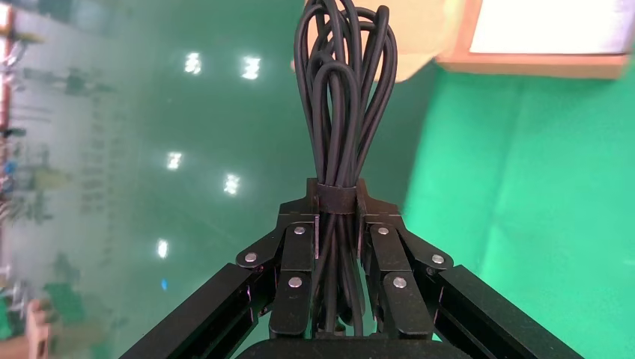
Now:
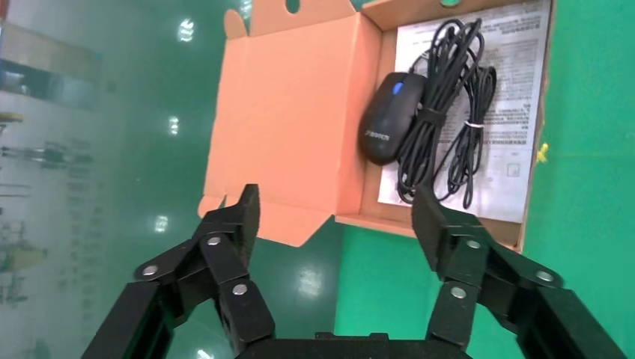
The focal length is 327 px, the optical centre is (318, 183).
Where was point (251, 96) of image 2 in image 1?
out of view
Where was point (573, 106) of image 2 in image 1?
out of view
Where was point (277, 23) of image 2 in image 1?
out of view
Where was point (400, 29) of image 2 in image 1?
out of view
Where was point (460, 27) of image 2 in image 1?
out of view
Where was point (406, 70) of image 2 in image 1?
out of view
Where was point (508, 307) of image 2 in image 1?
on the gripper
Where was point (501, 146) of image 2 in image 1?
out of view
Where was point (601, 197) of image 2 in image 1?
out of view
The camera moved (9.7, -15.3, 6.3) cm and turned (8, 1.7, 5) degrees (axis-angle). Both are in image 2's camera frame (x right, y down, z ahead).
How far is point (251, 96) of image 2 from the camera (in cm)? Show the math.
In image 1: out of view, so can't triangulate
Depth by eye ≈ 45.9 cm
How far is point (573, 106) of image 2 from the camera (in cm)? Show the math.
In image 1: out of view, so can't triangulate
Depth by eye ≈ 26.9 cm
